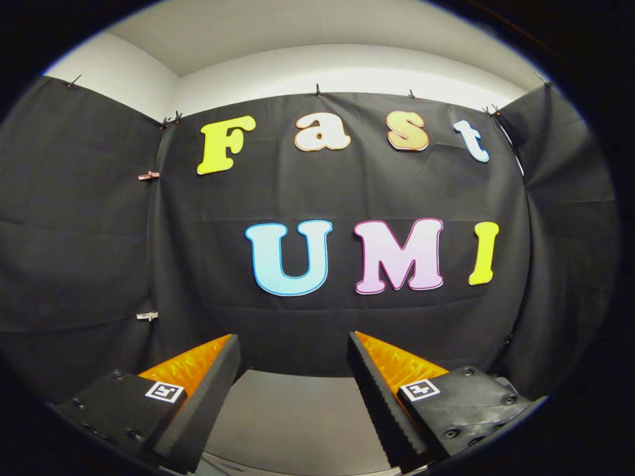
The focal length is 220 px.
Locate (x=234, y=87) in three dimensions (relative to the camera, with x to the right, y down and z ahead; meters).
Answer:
(-0.429, -0.969, 0.883)

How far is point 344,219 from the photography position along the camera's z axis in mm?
792

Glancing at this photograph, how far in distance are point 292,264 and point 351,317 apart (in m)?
0.316

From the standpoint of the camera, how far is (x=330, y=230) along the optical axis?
0.793m

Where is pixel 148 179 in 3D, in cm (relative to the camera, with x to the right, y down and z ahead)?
(-84.6, -35.2, 83.9)

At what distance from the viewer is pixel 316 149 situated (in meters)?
0.820

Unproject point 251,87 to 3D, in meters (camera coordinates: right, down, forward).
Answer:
(-0.326, -0.930, 0.875)

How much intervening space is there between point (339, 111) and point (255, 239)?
733 millimetres

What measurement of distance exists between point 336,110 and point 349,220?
581mm

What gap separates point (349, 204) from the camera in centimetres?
79.4

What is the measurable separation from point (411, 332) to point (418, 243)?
39.4 centimetres

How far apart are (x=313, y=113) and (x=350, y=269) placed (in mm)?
777

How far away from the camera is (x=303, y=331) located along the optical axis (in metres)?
0.769

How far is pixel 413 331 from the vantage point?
72.7 cm

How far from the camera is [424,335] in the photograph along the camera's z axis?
0.719 meters

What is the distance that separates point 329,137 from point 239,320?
3.033 feet

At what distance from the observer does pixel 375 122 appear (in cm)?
81.1

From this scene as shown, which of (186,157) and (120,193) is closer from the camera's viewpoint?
(120,193)

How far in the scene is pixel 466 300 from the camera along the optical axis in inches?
27.98
